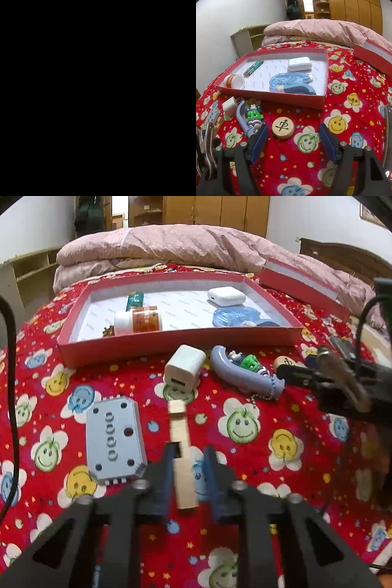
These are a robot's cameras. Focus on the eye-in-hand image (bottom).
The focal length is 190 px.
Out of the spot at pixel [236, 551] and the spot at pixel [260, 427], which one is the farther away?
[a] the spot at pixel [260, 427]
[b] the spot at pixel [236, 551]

[a] the spot at pixel [260, 427]

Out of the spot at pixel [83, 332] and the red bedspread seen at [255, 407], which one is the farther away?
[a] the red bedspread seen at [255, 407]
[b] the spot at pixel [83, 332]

[b] the spot at pixel [83, 332]

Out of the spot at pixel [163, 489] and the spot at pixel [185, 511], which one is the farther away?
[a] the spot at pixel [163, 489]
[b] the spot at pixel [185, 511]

[b] the spot at pixel [185, 511]

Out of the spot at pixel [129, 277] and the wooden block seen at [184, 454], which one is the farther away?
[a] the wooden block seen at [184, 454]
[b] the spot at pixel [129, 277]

[b] the spot at pixel [129, 277]

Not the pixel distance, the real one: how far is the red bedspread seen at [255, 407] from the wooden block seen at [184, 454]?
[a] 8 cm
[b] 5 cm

[a] 8 cm

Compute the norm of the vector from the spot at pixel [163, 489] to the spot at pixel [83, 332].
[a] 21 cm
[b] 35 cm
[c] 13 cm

[a] 21 cm

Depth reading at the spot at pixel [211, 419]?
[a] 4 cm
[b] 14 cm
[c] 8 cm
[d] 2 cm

[b] 14 cm

